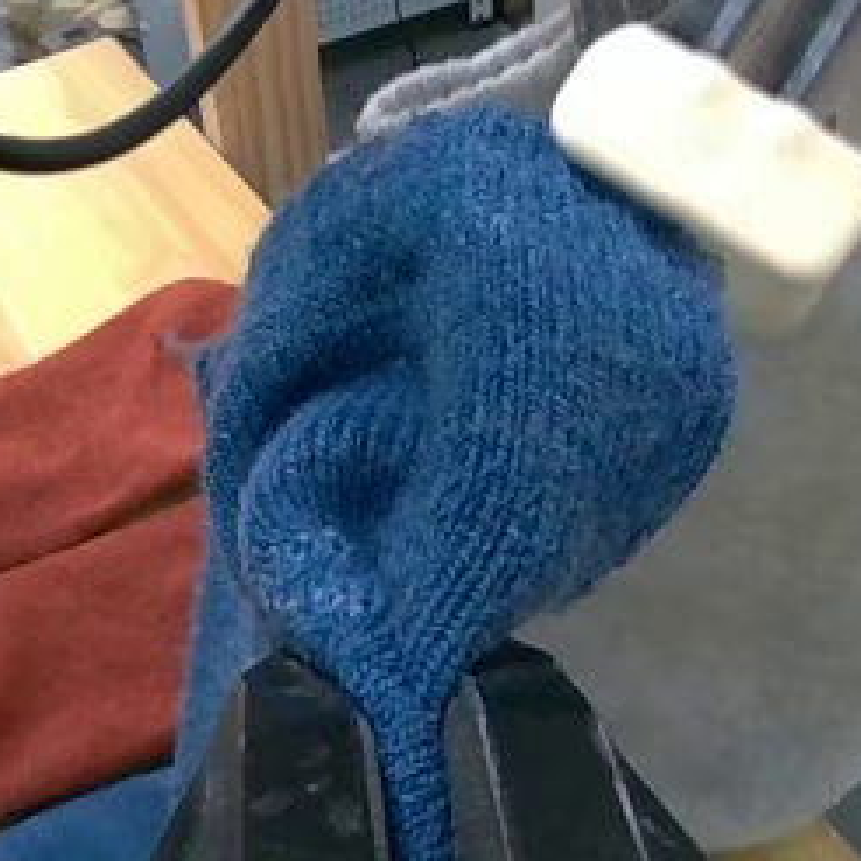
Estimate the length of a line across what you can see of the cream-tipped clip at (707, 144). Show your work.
True size: about 2.5 cm
Edge pixels: (596, 42), (838, 265)
Size in pixels = sqrt((838 - 596)^2 + (265 - 42)^2) = 329 px
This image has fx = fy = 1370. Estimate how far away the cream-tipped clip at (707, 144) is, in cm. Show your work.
Depth = focal length * true size / size in pixels = 1370 * 2.5 / 329 = 10.4 cm
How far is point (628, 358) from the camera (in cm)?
9.0
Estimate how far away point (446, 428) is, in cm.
9.1
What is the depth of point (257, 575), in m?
0.09
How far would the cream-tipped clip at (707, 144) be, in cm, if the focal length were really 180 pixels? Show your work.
Depth = focal length * true size / size in pixels = 180 * 2.5 / 329 = 1.4 cm
